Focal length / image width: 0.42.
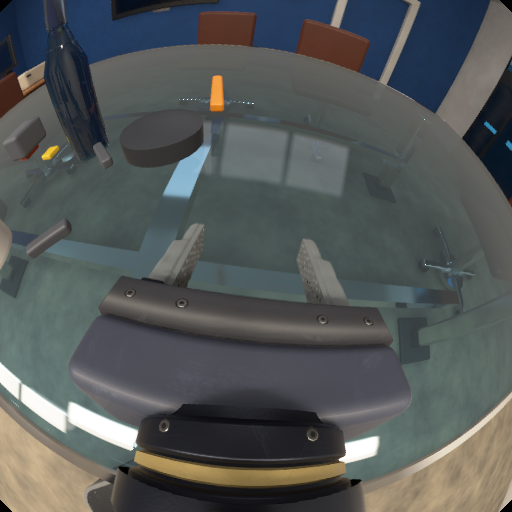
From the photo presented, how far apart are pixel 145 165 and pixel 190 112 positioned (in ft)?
0.327

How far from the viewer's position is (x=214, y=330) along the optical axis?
62mm

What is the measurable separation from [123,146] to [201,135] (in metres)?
0.096

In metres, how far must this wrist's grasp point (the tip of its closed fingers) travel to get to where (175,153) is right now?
0.143

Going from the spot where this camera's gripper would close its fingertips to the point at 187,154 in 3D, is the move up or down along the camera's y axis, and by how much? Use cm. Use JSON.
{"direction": "up", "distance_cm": 10.8}

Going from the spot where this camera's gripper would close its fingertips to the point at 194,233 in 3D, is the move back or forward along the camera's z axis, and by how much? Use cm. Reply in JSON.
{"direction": "back", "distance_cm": 2.3}

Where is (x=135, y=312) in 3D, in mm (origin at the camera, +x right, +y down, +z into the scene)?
(-40, 19, 61)

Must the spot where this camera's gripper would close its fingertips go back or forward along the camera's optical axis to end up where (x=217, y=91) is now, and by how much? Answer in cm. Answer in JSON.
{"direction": "forward", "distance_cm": 7.7}

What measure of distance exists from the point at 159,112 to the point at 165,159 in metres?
0.095

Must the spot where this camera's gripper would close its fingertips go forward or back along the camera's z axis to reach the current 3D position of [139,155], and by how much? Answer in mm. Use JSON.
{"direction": "forward", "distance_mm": 31}

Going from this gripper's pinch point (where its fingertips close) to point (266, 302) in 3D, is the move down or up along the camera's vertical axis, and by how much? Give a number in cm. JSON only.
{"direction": "down", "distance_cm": 2.7}

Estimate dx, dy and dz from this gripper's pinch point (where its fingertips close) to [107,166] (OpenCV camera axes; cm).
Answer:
(-17.0, -9.4, 2.7)

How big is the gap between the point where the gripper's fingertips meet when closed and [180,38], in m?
4.951

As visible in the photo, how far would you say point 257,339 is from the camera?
0.205 ft

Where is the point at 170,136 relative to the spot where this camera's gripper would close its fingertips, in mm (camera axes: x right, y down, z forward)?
(-92, -122, 34)

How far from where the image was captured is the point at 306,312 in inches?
2.95

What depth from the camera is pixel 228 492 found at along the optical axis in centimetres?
2.1

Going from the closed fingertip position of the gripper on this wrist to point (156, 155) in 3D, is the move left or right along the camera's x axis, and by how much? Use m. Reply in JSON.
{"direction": "left", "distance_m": 0.106}

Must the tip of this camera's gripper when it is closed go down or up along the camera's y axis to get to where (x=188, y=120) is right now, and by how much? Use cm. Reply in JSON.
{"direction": "up", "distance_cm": 15.6}

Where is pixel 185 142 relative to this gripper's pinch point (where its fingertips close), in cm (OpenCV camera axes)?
(-7.6, -11.6, 4.2)
